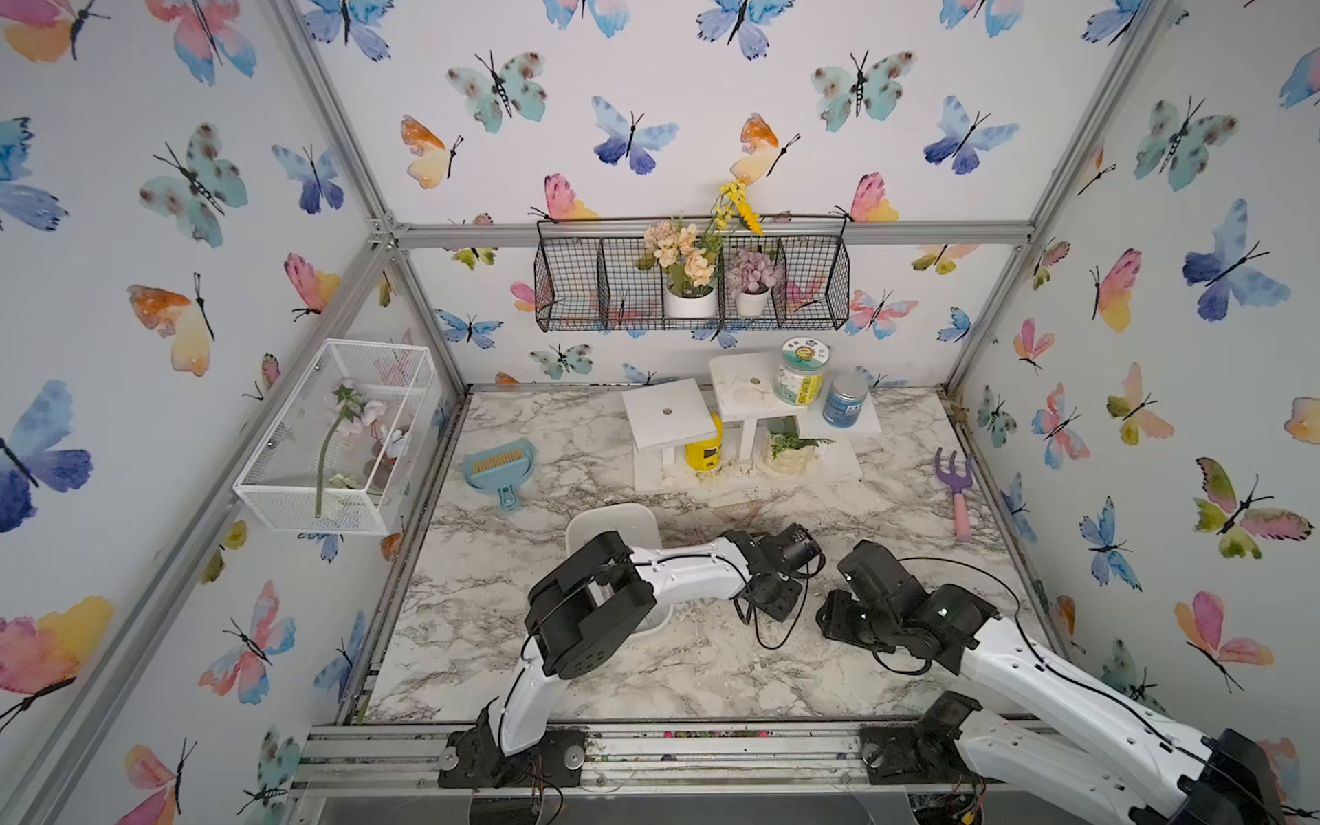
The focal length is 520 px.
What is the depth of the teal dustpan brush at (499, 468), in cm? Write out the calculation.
Real span: about 14.3 cm
Edge pixels: (464, 478), (534, 459)
Span in pixels = sqrt((534 - 464)^2 + (478 - 459)^2) = 73 px
Depth = focal length * real span / span in pixels = 520 * 14.3 / 73 = 101.9 cm
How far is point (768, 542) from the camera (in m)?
0.73
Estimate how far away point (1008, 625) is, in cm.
54.1
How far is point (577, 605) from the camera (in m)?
0.52
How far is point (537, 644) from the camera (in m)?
0.54
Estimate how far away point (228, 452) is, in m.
0.62
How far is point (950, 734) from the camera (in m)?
0.63
